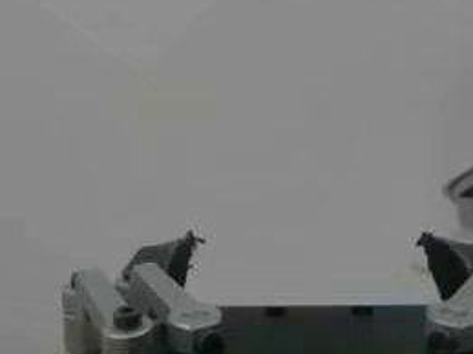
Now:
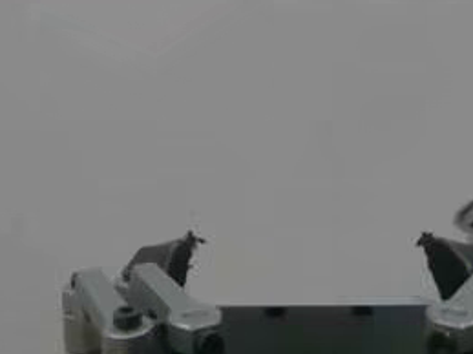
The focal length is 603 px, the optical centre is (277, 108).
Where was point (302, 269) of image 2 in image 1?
[296, 241]
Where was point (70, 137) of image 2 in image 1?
[67, 115]
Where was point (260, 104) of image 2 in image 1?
[254, 82]
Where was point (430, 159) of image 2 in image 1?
[419, 134]
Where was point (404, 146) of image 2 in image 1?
[395, 122]
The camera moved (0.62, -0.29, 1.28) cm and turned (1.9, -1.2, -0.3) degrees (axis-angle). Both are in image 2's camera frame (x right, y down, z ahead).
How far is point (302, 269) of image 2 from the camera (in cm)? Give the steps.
Match in image 1: (296, 241)
Lens distortion: small
With the camera's turn undone = (296, 241) rotated by (-1.9, 1.2, 0.3) degrees = (308, 262)
Parallax in y = 262 - 269 = -7 px, too small to triangulate
Depth ≈ 60.2 cm
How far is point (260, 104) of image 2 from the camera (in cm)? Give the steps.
Match in image 1: (254, 82)
Lens distortion: small
With the camera's turn undone = (254, 82) rotated by (-1.9, 1.2, 0.3) degrees = (267, 102)
Parallax in x = 267 - 260 = 7 px, too small to triangulate
Depth ≈ 60.2 cm
